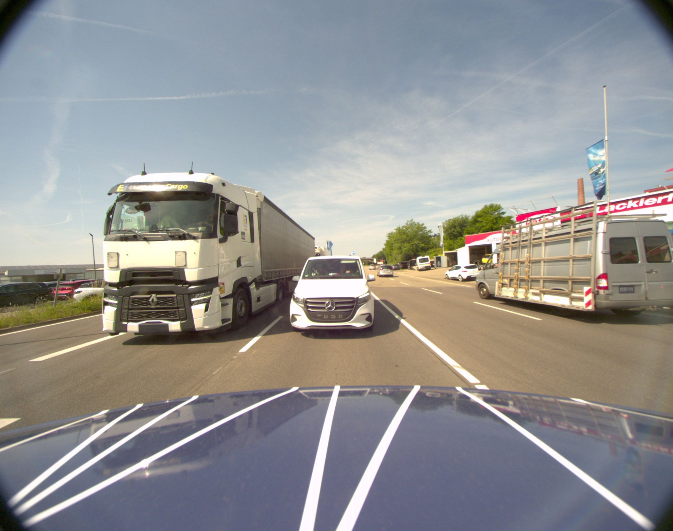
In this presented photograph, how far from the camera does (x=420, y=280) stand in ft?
79.2

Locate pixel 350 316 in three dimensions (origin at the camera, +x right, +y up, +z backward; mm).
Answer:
(252, -1001, -4903)

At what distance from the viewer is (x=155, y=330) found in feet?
15.3

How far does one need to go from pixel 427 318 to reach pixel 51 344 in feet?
32.0

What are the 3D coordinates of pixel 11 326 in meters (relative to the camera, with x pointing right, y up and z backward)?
(-9.47, -1.68, -6.85)

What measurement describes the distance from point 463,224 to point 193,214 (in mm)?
51657

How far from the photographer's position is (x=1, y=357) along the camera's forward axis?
16.1 feet

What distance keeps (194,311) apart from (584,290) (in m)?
9.15

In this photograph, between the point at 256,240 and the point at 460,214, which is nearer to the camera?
the point at 256,240

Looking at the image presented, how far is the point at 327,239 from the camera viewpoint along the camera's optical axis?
7499cm

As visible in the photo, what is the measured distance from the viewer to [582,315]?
5804mm

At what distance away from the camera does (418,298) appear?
1169 centimetres

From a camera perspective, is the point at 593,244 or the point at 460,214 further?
the point at 460,214

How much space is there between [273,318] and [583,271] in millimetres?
8637

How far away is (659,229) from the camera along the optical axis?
4608mm

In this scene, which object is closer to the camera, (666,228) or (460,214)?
(666,228)

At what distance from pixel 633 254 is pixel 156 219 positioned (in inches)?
430

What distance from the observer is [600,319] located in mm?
5365

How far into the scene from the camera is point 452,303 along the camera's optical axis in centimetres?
987

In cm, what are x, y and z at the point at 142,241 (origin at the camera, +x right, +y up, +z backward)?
(-398, 54, -481)

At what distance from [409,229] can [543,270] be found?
183 feet

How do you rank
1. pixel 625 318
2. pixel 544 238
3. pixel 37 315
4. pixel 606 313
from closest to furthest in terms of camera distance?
pixel 625 318 → pixel 606 313 → pixel 544 238 → pixel 37 315

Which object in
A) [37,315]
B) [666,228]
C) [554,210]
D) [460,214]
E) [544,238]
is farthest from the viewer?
[460,214]
